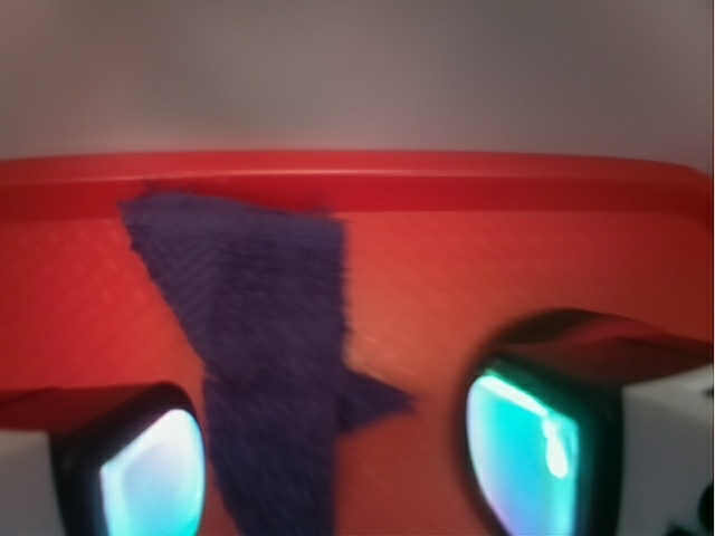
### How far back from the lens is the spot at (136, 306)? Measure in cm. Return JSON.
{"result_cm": 12.8}

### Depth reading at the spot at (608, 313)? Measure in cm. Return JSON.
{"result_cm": 14.0}

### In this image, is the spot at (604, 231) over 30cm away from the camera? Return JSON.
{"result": false}

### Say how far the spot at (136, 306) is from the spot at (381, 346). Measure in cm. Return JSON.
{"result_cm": 8.7}

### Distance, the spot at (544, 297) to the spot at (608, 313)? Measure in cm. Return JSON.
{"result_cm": 2.9}

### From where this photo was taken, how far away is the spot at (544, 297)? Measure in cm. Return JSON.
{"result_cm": 14.0}

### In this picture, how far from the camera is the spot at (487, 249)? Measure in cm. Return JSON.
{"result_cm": 14.3}

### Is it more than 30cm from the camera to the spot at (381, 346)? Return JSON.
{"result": false}

